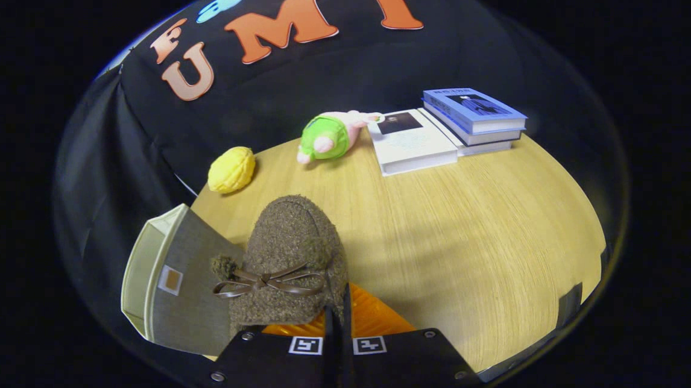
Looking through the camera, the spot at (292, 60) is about 512 millimeters away.
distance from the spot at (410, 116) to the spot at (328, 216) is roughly 385 millimeters
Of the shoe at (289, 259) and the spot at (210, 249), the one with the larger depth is the spot at (210, 249).
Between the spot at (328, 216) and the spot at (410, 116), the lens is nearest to the spot at (328, 216).
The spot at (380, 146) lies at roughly 409 millimeters from the camera.
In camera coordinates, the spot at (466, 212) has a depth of 278 millimeters.
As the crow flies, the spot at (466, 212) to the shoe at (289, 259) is 282 millimeters.
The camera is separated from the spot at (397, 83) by 567 millimeters.
